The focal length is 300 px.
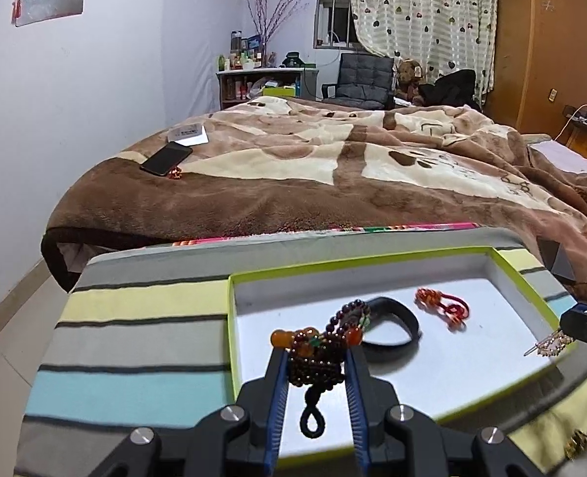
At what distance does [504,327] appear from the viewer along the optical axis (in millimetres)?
225

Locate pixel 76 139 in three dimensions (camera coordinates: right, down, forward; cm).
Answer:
(-105.3, -51.6, 113.8)

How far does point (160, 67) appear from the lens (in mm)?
1571

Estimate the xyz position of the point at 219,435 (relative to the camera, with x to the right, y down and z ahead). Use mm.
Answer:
(-19, 47, 60)

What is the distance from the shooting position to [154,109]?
1645mm

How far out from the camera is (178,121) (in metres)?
1.91

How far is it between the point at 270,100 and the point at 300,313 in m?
1.42

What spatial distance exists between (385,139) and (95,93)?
139.7 centimetres

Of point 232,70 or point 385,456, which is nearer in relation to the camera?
point 385,456

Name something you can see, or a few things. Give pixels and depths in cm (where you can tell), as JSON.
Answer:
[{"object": "black band", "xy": [393, 326]}, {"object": "green-rimmed tray", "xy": [234, 328], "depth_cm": 20.4}, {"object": "dark beaded bracelet", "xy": [320, 350]}, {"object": "striped cloth", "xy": [133, 333], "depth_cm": 22.6}]

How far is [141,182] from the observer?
619 millimetres

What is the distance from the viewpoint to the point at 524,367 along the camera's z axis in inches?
7.28

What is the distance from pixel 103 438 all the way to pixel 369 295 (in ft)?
0.83

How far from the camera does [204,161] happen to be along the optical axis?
2.396ft

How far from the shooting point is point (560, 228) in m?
0.53

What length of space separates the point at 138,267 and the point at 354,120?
1.06 metres

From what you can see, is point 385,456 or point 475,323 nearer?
point 385,456

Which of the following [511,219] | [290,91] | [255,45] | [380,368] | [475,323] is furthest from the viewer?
[255,45]
